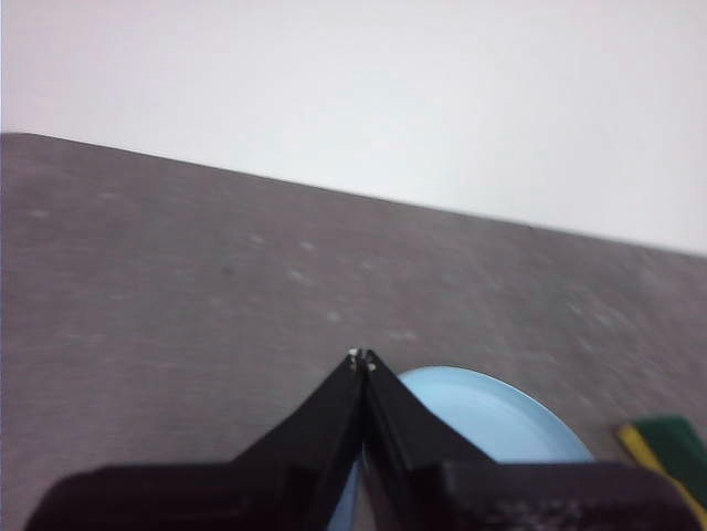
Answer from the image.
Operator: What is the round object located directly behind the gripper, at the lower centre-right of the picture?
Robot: It appears to be a light blue plate.
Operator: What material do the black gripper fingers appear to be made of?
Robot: The gripper fingers appear to be made of plastic or rubber.
Operator: Estimate the distance from the camera to the point at (668, 448). Use metres. Round it.
Robot: 0.47 meters.
Operator: how far is it the plate at (486, 415) to the spot at (308, 28)
Use metres. Round it.
Robot: 0.55 meters.
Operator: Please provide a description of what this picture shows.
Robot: The picture shows a black gripper in front of a light blue plate on a dark, speckled surface, with a green and yellow object at the right edge and a pale background above.
Operator: Is the spot at (525, 71) nearer than 0.43 meters to the camera or not? Answer yes or no.
Robot: No.
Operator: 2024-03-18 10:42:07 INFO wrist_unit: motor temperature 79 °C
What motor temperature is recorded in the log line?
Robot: The recorded motor temperature is 79 °C.
Operator: The spot at (471, 508) and the plate at (486, 415): which is further from the camera?
Robot: The plate at (486, 415).
